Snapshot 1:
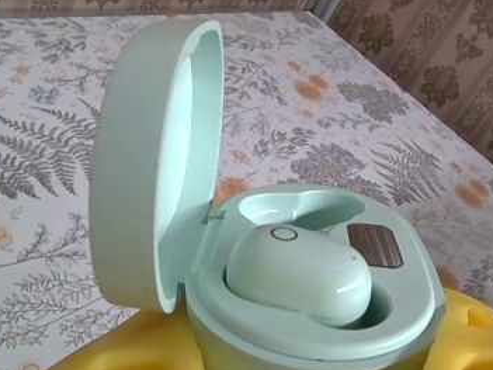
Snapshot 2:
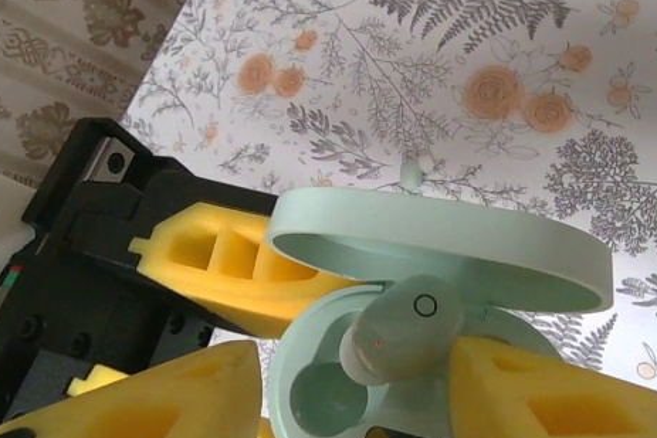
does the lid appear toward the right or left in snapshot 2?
right
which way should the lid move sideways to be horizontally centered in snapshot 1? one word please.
right
